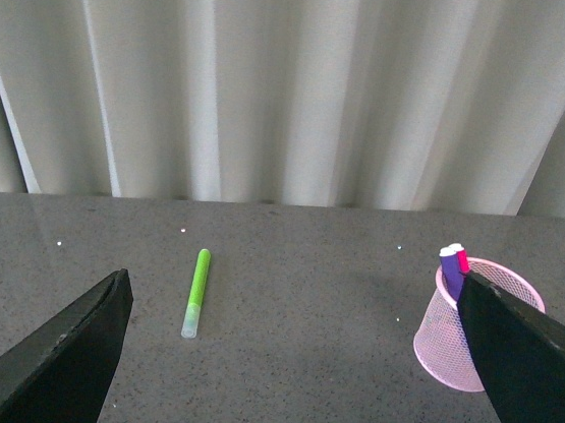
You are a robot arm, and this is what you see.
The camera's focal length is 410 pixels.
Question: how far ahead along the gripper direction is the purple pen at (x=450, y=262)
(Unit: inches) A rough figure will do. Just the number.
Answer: 8

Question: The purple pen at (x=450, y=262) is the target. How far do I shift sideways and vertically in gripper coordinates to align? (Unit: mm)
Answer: right: 165, then down: 156

